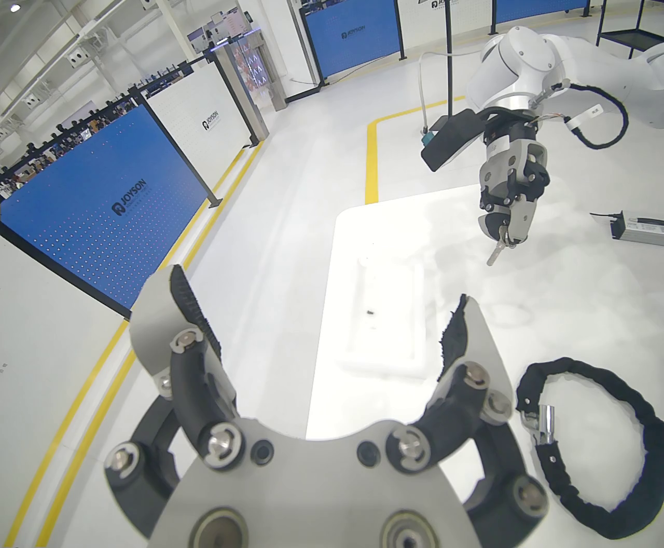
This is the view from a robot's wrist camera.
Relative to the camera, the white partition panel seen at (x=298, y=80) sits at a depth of 429.6 cm.
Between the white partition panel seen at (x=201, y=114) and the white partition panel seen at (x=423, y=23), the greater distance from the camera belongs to the white partition panel seen at (x=423, y=23).
